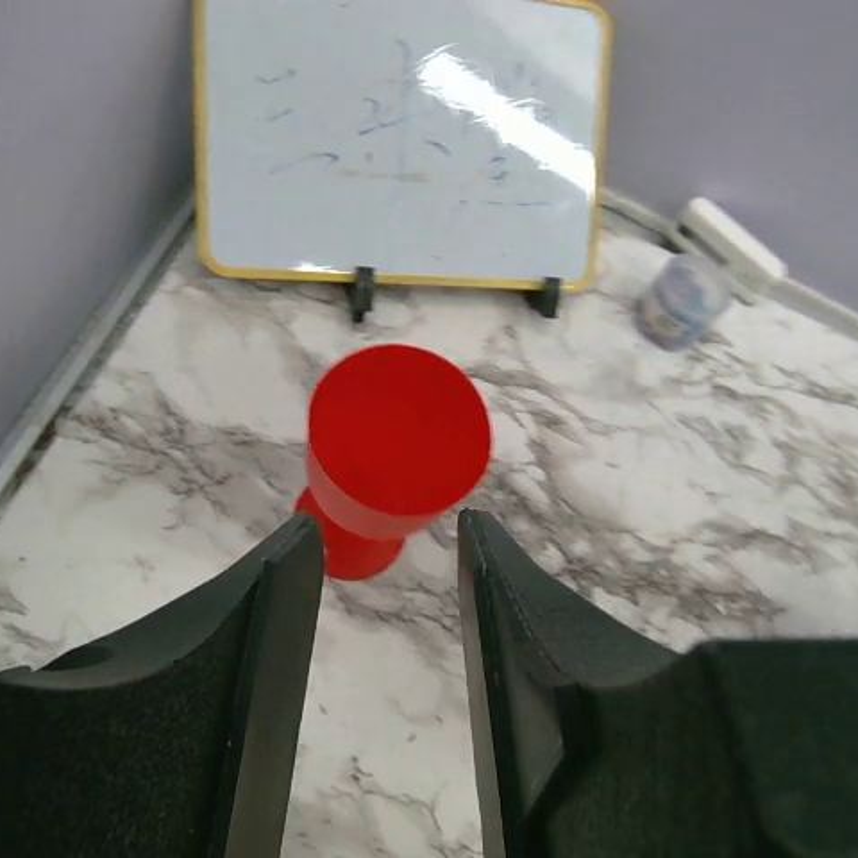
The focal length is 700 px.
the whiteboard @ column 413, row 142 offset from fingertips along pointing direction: 0.401 meters
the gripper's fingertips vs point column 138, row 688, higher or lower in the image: higher
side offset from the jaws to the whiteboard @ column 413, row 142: right 0.004 meters
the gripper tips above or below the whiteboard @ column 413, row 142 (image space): below
